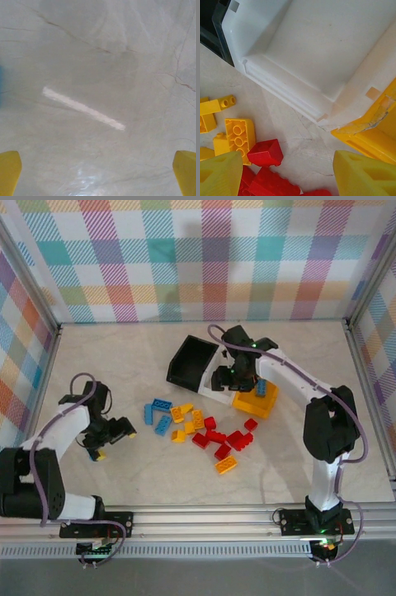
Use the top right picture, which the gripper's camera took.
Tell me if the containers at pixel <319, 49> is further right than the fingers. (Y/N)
Y
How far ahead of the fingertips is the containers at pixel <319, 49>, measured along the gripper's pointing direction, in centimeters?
11.4 cm
